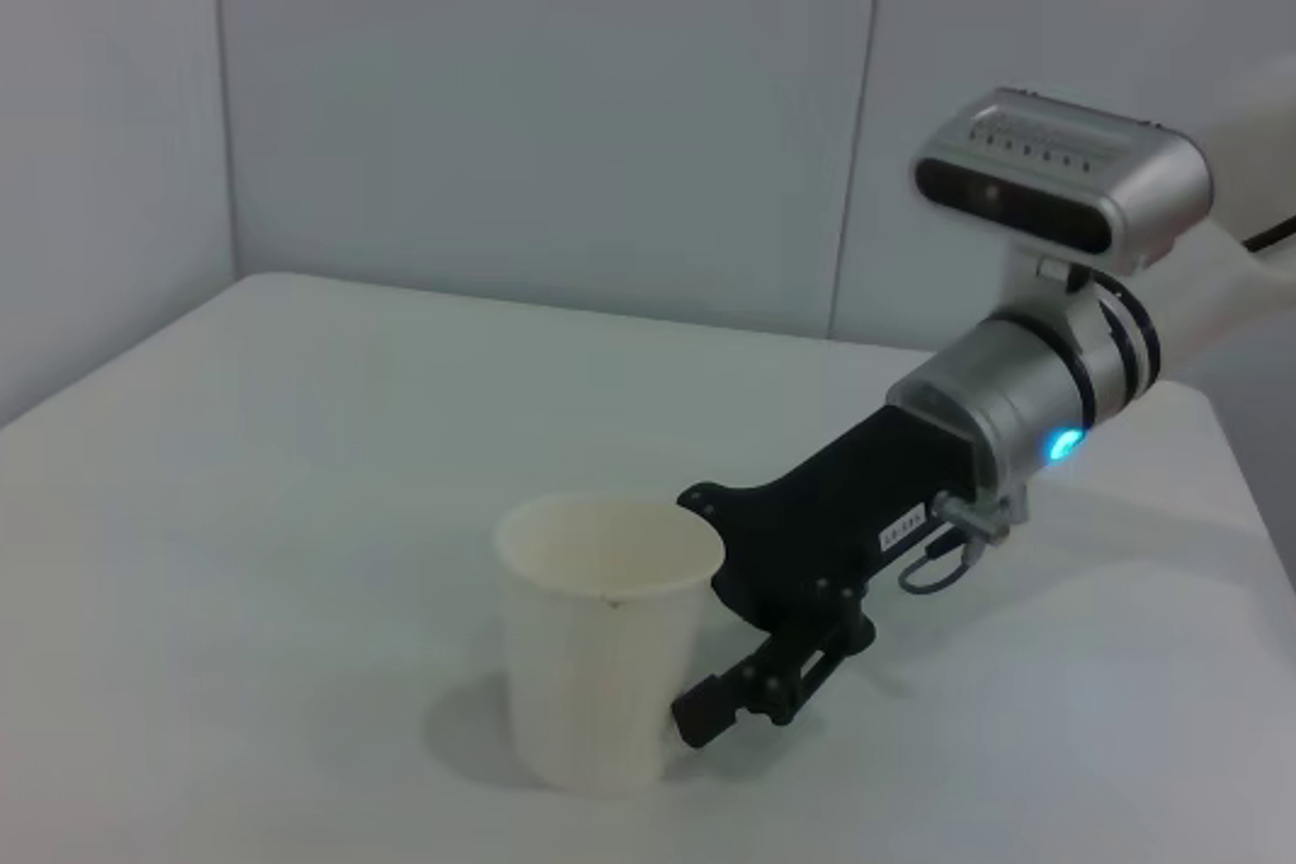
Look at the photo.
will need to grip the cup, how wide is it
around 2.3 inches

